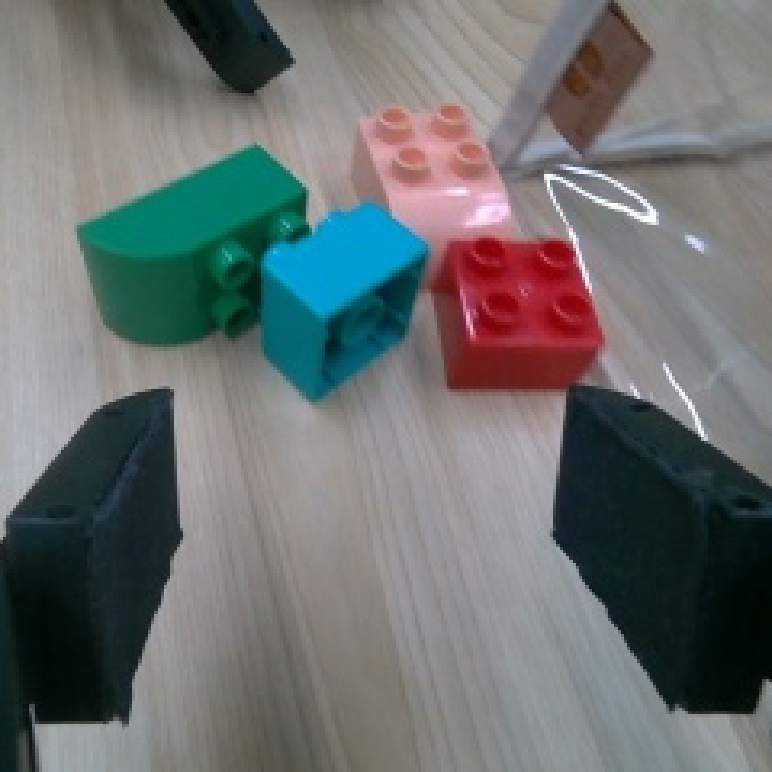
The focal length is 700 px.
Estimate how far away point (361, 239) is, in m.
0.149
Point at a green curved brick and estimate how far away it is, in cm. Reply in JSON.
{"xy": [178, 246], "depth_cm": 14.4}
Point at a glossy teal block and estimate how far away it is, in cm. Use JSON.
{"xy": [339, 278], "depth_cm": 14.3}
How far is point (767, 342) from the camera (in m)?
0.181
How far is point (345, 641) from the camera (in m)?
0.134
